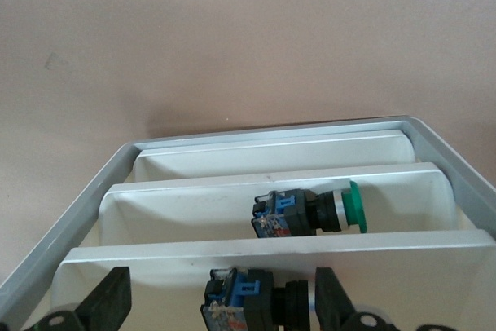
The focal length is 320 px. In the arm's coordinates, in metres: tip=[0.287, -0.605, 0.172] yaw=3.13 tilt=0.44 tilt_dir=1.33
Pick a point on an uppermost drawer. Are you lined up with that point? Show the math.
Uppermost drawer: pixel (278, 156)
Spot straight below the gripper: (228, 258)
Gap right in the image ≈ 0.027 m
Gap up in the image ≈ -0.004 m
Image right, in the arm's axes = (cos(yaw), sin(yaw)) = (cos(3.13), sin(3.13)) = (-1.000, 0.012)
Image up, in the arm's axes = (-sin(yaw), cos(yaw)) = (-0.012, -1.000)
Move = gap right × image right + gap up × image up = 0.027 × (-1.000, 0.012) + (-0.004) × (-0.012, -1.000) = (-0.027, 0.004) m
Goal = tip + move = (0.287, -0.605) + (-0.027, 0.004) = (0.260, -0.601) m
Distance to move = √((-0.027)² + 0.004²) = 0.027 m
Lined up (within 0.02 m)? 0.027 ≥ 0.02, so no
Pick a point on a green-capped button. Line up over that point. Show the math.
Green-capped button: pixel (338, 210)
Spot straight below the gripper: (228, 258)
Gap right in the image ≈ 0.068 m
Gap up in the image ≈ 0.003 m
Image right, in the arm's axes = (cos(yaw), sin(yaw)) = (cos(3.13), sin(3.13)) = (-1.000, 0.012)
Image up, in the arm's axes = (-sin(yaw), cos(yaw)) = (-0.012, -1.000)
Move = gap right × image right + gap up × image up = 0.068 × (-1.000, 0.012) + 0.003 × (-0.012, -1.000) = (-0.068, -0.002) m
Goal = tip + move = (0.287, -0.605) + (-0.068, -0.002) = (0.219, -0.607) m
Distance to move = √((-0.068)² + (-0.002)²) = 0.068 m
Already lined up (within 0.02 m)? 0.068 ≥ 0.02, so no
